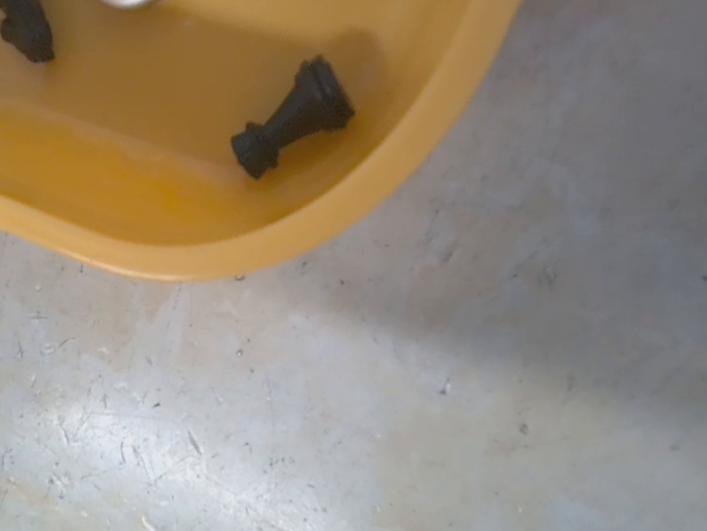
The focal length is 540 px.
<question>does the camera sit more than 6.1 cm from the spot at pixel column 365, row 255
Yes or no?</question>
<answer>yes</answer>
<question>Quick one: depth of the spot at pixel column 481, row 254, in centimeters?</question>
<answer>15.1 cm</answer>
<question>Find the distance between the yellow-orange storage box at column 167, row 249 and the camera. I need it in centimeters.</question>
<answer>8.7 cm</answer>
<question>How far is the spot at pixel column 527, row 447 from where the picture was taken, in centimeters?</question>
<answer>15.8 cm</answer>
